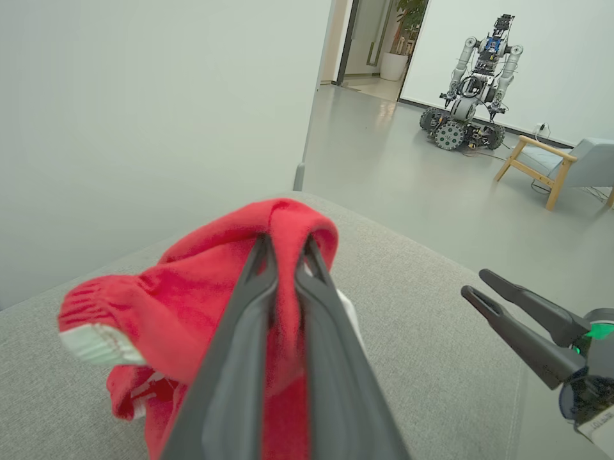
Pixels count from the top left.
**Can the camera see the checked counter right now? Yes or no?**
No

